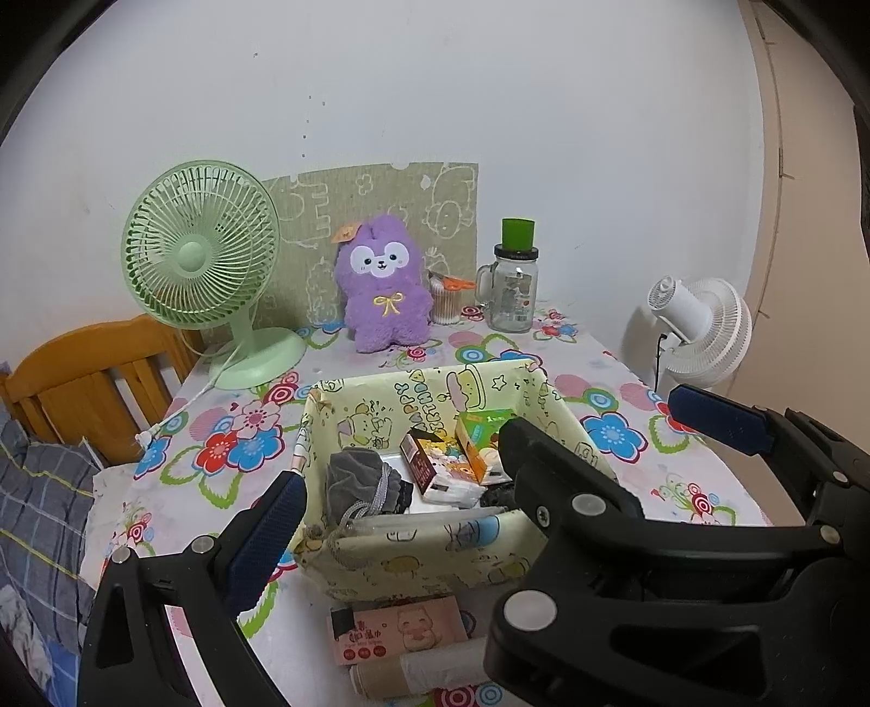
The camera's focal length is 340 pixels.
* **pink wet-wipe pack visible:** Y
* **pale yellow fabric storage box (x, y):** [435, 566]
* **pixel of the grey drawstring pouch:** [358, 483]
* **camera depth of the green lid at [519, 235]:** 468mm
